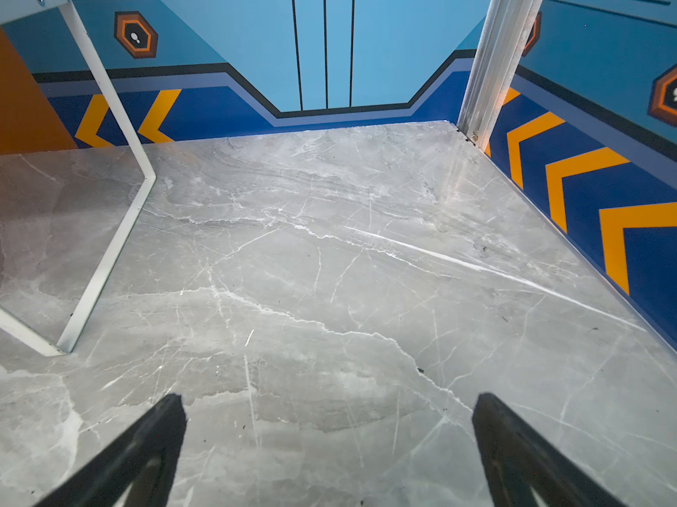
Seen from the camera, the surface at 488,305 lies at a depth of 0.219 meters.
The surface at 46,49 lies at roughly 0.318 meters from the camera.
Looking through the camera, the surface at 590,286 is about 0.230 meters away.
